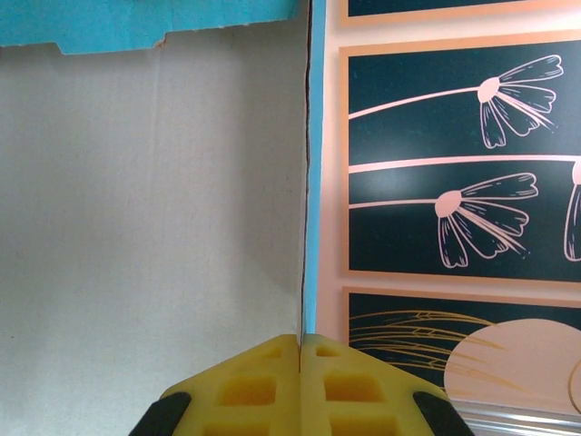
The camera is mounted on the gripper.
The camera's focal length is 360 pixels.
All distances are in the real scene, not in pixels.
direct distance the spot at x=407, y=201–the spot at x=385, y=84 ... 159 mm
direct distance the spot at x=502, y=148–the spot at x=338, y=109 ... 211 mm
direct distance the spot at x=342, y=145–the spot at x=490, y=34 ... 207 mm
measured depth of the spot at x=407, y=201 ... 499 mm
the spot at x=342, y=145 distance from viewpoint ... 485 mm
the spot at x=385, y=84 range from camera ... 443 mm
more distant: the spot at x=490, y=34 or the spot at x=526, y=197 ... the spot at x=526, y=197
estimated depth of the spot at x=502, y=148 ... 445 mm
